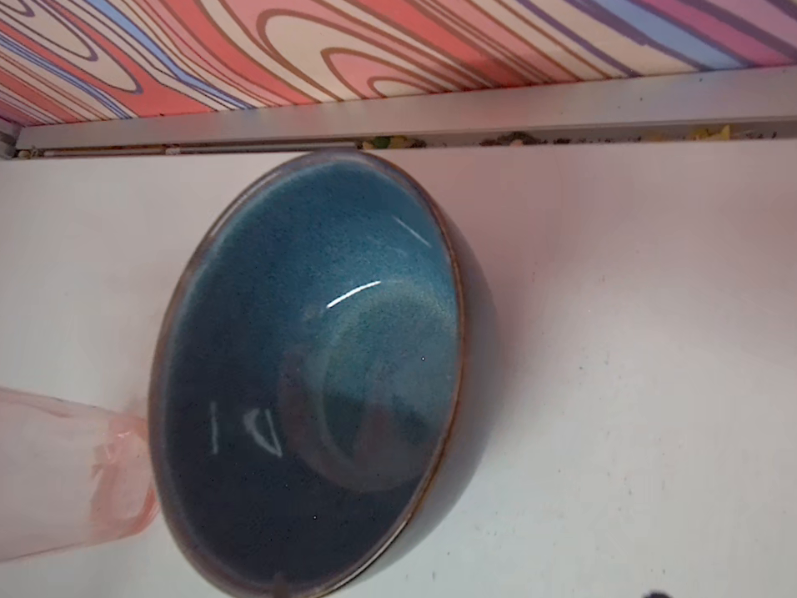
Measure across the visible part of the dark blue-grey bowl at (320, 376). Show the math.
True span: about 13.8 cm
Edge pixels: (321, 153), (321, 595)
Apparent span = 595 - 153 = 442 px
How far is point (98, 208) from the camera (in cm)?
40.5
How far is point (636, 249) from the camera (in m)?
0.208
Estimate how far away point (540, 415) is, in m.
0.212
